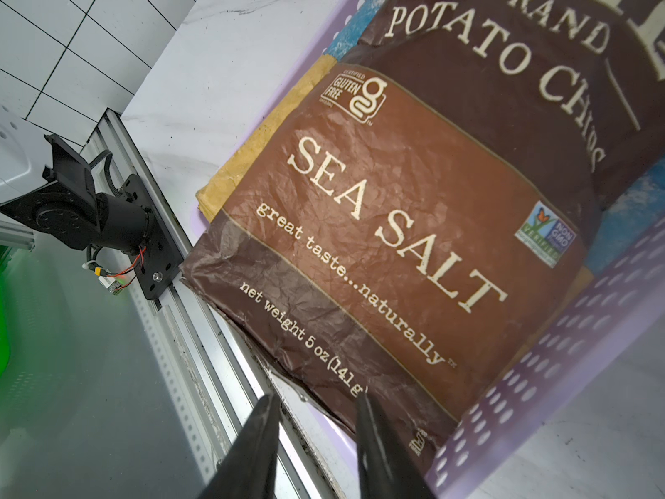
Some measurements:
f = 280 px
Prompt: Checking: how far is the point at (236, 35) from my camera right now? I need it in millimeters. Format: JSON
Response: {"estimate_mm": 408}

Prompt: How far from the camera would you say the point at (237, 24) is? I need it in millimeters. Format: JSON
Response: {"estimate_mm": 413}

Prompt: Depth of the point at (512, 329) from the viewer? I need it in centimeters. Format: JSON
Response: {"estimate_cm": 13.6}

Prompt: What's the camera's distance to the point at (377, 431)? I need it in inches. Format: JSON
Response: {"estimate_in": 3.0}

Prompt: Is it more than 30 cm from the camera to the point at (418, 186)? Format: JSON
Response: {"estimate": false}

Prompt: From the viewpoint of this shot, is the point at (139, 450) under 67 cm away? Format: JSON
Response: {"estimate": true}

